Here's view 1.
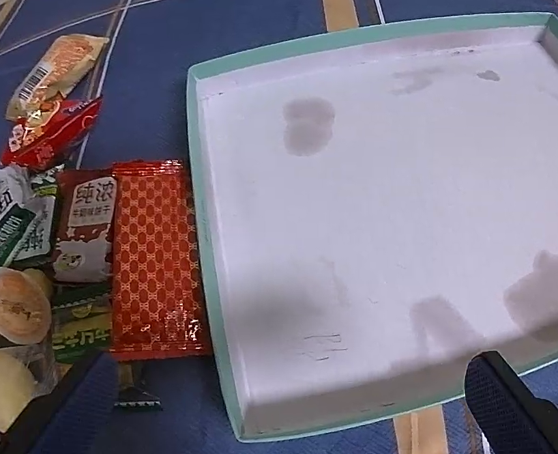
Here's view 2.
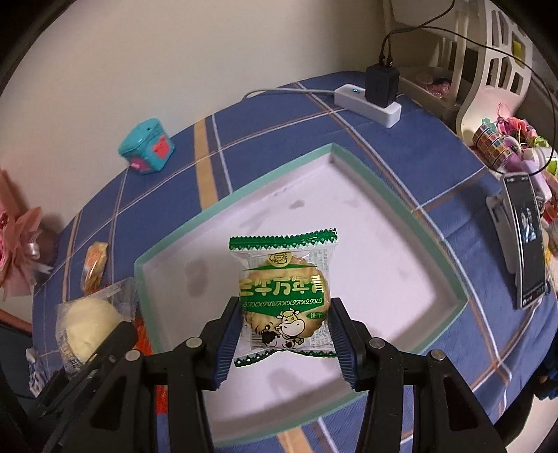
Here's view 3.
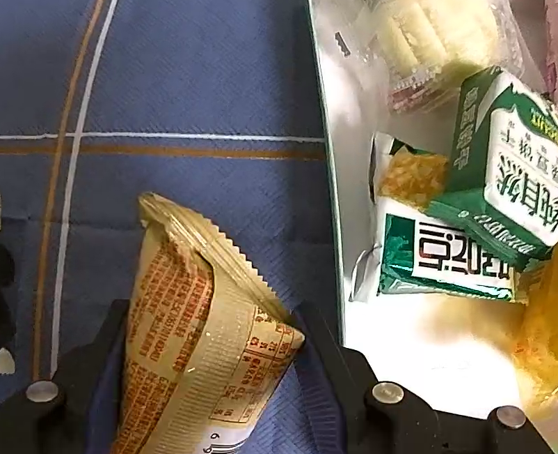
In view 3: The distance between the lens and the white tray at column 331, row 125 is 0.167 meters.
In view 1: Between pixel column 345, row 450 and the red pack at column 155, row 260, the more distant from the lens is the red pack at column 155, row 260.
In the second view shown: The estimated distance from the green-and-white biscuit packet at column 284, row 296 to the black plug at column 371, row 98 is 0.326 meters.
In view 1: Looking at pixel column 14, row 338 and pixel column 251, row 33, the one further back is pixel column 251, row 33.
